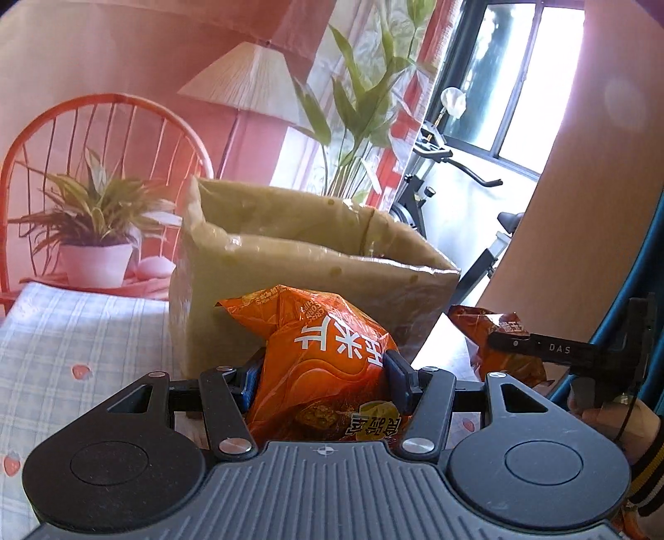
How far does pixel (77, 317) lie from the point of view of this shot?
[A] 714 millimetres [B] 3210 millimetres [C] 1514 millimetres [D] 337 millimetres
D
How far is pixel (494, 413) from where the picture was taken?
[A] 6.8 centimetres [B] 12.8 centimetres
A
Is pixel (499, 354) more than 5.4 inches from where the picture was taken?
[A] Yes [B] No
A
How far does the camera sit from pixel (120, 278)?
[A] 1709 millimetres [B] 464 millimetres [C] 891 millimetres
B
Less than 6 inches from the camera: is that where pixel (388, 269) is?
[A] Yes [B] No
B
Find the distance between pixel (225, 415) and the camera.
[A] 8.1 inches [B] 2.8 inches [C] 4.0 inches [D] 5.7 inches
B
